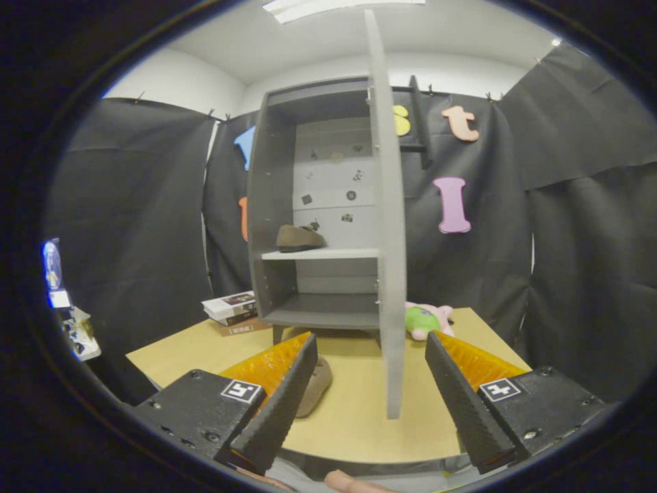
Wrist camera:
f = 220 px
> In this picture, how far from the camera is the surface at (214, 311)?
56.1 cm.
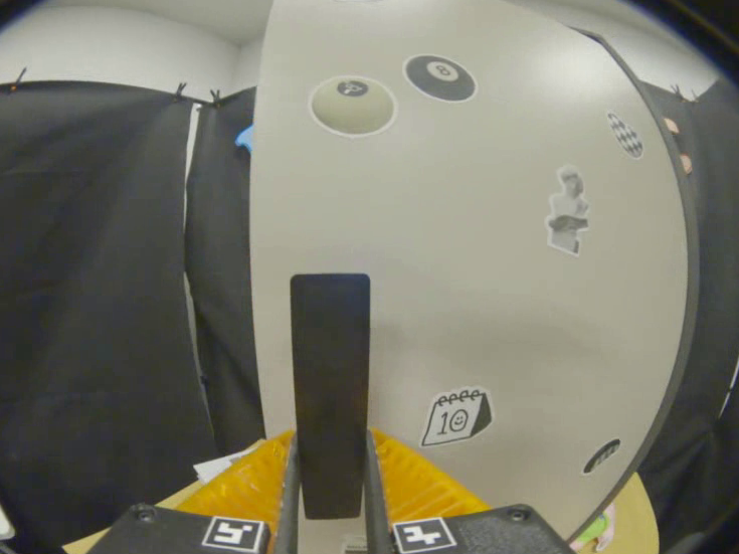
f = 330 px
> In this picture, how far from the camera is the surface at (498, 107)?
18.3 cm.
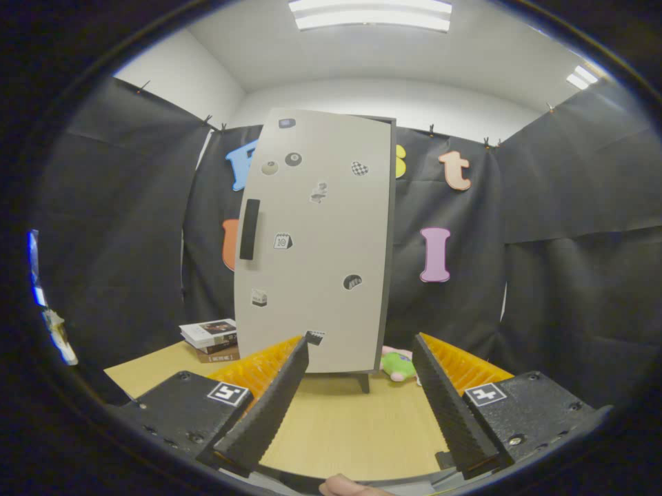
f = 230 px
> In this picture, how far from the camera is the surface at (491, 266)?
96.7 cm.
